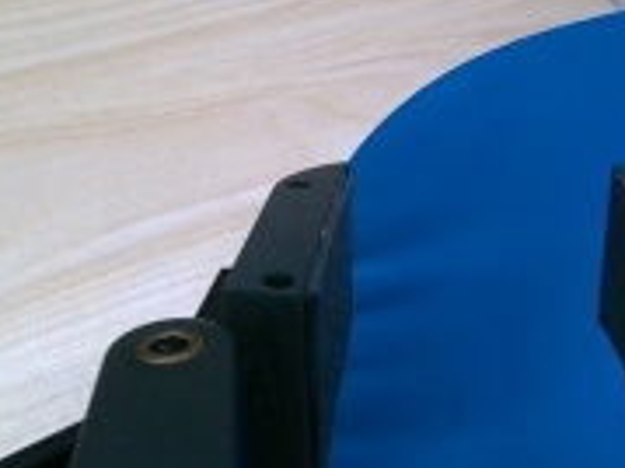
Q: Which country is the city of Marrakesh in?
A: Marrakesh is in Morocco.
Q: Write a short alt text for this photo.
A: Black gripper jaws above a curved blue surface
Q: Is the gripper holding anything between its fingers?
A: No, there is nothing gripped between its fingers.
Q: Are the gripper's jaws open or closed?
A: The jaws are open, with a wide gap between them.
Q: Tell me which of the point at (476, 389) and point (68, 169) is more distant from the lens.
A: Point (68, 169)
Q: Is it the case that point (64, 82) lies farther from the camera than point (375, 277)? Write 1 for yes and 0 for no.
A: 1
